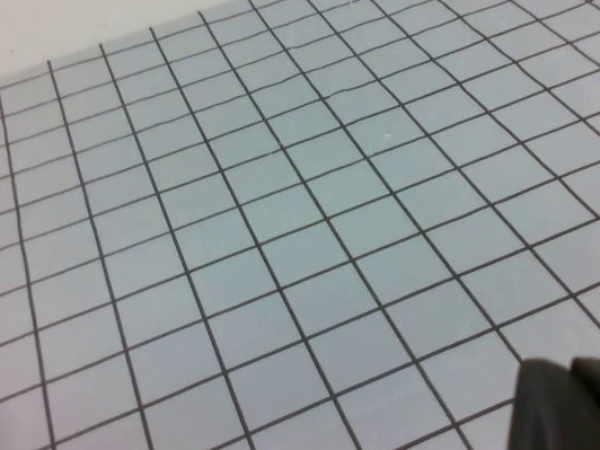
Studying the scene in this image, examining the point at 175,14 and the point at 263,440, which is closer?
the point at 263,440

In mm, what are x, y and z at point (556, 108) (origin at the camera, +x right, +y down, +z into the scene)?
(183, -83, 495)

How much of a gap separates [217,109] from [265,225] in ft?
0.446

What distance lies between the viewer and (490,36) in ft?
1.858

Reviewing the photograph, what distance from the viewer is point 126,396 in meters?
0.377

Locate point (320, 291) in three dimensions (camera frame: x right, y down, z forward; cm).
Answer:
(1.3, 4.0, 41.3)

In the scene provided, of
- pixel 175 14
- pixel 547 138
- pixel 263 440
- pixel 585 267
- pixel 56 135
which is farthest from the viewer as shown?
pixel 175 14

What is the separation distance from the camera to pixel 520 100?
50.5 cm

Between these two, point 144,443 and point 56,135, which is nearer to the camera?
point 144,443

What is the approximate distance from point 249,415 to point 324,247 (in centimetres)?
12.2

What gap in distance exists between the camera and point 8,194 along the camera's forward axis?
1.650ft

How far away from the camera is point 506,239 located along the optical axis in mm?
416

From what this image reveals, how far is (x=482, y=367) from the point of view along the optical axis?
0.360 m

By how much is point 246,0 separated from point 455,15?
0.198m

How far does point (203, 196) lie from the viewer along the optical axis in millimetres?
480

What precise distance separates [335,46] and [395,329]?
0.963 feet

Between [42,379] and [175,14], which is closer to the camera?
[42,379]

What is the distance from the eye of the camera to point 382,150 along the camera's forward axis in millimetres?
484

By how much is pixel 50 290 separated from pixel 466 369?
10.26 inches

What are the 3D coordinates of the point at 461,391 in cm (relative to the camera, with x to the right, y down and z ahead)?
(8.2, 8.5, 35.1)

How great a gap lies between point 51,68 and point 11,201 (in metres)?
0.168

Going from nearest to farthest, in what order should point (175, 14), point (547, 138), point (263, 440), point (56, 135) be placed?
point (263, 440) → point (547, 138) → point (56, 135) → point (175, 14)

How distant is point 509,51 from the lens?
550 millimetres
